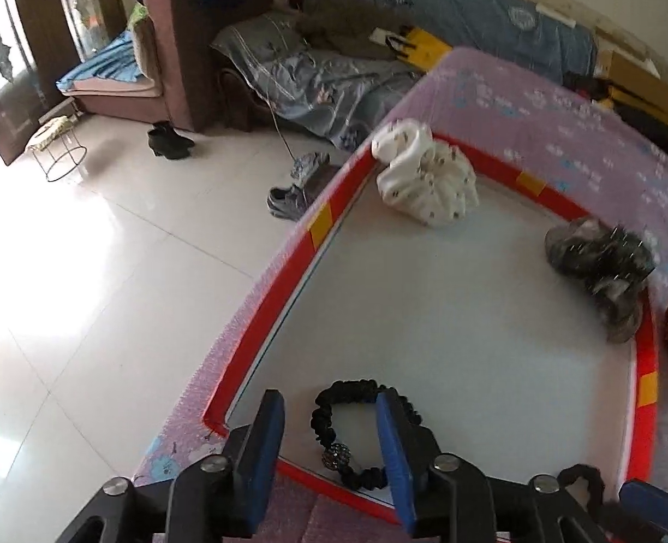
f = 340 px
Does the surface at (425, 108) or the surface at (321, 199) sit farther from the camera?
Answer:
The surface at (425, 108).
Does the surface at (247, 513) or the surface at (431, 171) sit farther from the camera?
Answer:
The surface at (431, 171).
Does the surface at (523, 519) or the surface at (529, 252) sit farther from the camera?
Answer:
The surface at (529, 252).
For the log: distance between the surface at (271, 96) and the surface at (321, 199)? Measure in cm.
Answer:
About 132.2 cm.
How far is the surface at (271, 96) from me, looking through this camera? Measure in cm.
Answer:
About 129.2 cm.
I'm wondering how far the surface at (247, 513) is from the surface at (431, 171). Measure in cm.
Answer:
About 22.1 cm.
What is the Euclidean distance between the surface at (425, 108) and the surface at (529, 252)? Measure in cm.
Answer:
About 21.0 cm.
